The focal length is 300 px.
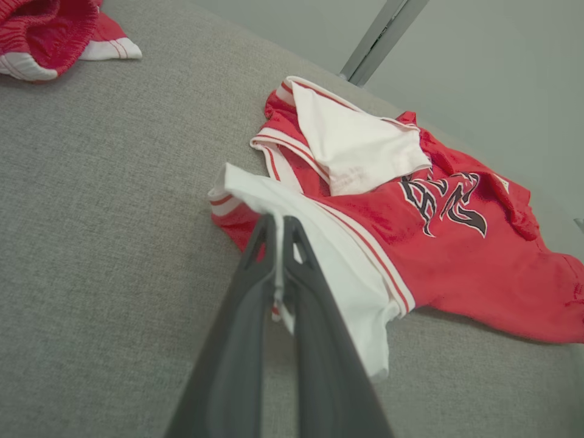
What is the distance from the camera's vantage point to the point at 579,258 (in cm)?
44.9

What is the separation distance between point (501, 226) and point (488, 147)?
660mm

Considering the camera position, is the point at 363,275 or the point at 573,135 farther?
the point at 573,135

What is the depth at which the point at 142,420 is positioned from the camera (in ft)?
0.411

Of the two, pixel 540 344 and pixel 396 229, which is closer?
pixel 396 229

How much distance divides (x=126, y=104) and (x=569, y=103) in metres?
1.019

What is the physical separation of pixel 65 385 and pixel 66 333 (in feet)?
0.069

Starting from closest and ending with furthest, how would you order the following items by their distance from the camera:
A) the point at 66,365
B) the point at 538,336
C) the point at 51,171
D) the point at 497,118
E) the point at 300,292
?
the point at 300,292
the point at 66,365
the point at 51,171
the point at 538,336
the point at 497,118

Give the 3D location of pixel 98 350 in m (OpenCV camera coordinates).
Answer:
(-0.087, 0.060, 0.127)

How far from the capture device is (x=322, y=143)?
0.242 meters

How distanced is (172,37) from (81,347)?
267 mm

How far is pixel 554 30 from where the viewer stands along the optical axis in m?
0.637

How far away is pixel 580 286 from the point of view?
34.1cm

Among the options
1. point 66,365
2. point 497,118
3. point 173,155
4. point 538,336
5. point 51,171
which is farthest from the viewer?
point 497,118

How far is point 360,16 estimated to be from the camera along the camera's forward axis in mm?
639

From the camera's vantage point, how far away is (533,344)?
10.81 inches

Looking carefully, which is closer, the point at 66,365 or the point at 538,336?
the point at 66,365

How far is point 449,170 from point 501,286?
135 millimetres

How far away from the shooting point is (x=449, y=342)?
0.225m

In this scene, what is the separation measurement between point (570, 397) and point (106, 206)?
405 millimetres

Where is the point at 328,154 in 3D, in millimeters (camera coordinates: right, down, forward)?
(29, -52, 240)

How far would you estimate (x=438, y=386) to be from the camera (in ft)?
0.672

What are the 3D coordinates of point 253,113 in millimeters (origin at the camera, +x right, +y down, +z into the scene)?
(-33, -92, 251)
